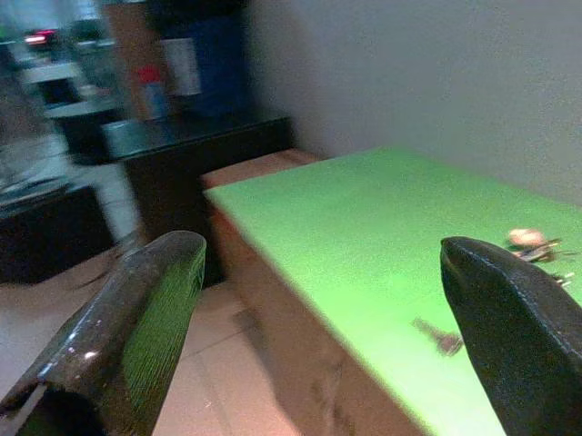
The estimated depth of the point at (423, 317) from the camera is 399 mm.
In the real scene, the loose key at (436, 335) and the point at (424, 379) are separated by 56 mm, point to point.
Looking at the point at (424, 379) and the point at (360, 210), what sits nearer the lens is the point at (424, 379).
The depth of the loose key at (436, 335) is 376 mm.
